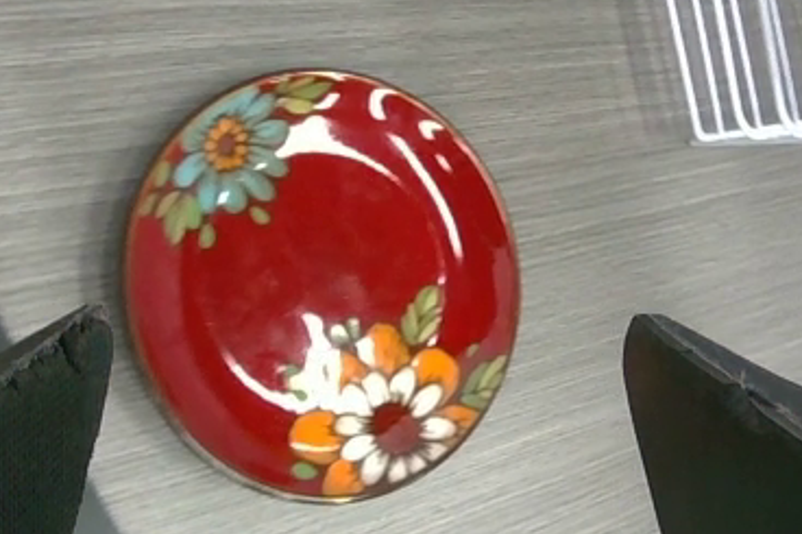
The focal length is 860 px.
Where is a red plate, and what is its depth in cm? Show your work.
Location: (321, 269)
Edges: (321, 73), (321, 500)
Size in the image = 500 − 73 = 427 px
Real size ≈ 15.6 cm
Distance = focal length × real size / size in the image = 860 × 15.6 / 427 = 31.4 cm
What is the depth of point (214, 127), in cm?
30.3
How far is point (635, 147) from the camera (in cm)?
41.6
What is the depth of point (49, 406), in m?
0.119
